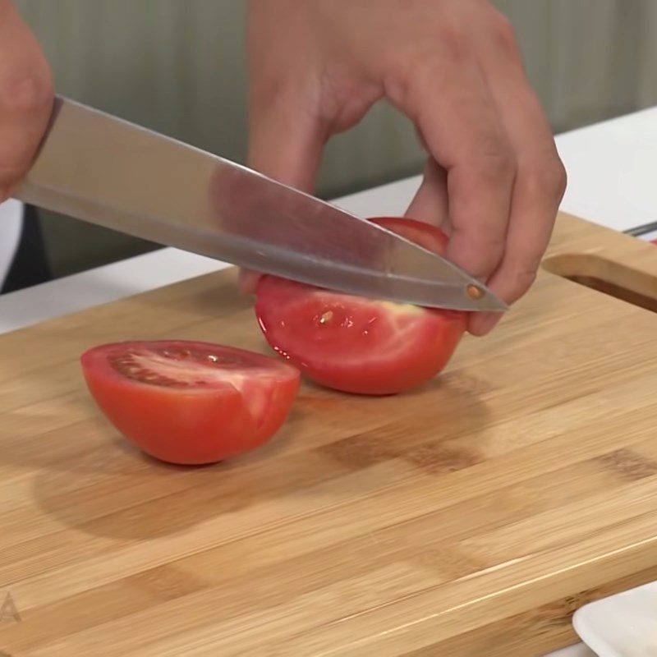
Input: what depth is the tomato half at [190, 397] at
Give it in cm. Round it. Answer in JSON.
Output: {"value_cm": 66}
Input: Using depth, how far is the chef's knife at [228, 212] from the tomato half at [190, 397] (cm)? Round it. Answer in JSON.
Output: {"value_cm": 9}
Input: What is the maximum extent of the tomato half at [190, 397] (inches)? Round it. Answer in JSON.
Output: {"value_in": 3}
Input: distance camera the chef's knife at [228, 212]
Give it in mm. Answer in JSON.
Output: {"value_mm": 722}
